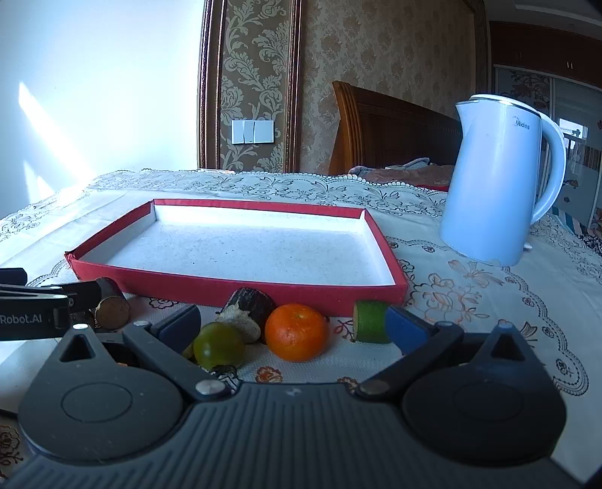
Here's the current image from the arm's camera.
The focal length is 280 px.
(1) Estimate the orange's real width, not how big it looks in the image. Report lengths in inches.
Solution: Around 1.7 inches
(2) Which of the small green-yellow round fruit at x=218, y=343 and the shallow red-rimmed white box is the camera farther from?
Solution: The shallow red-rimmed white box
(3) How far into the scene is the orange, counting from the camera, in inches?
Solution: Around 6.8 inches
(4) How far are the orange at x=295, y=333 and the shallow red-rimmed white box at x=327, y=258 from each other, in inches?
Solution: Around 6.0 inches
